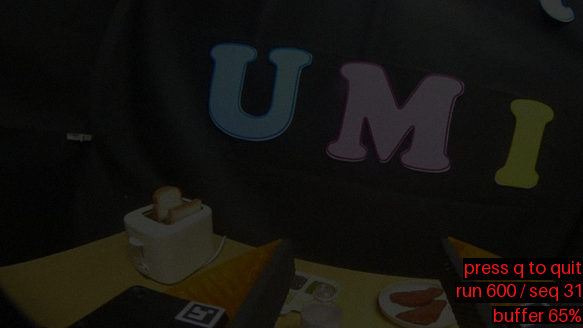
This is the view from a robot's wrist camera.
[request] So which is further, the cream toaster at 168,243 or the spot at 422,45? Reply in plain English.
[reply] Between the spot at 422,45 and the cream toaster at 168,243, the one that lies farther from the camera is the spot at 422,45.
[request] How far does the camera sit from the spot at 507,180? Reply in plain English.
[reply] The spot at 507,180 appears at a camera distance of 65 cm.
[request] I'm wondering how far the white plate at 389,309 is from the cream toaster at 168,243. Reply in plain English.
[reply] A string stretched from the cream toaster at 168,243 to the white plate at 389,309 would measure 45 cm.
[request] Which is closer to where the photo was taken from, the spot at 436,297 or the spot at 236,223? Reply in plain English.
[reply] Checking the spot at 436,297 against the spot at 236,223, the one with less depth is the spot at 436,297.
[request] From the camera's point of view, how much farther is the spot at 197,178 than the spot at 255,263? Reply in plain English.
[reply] Compared with the spot at 255,263, the spot at 197,178 is farther from the lens by 78 cm.
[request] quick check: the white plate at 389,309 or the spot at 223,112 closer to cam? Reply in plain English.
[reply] From the camera's viewpoint, the closer of the white plate at 389,309 and the spot at 223,112 is the white plate at 389,309.
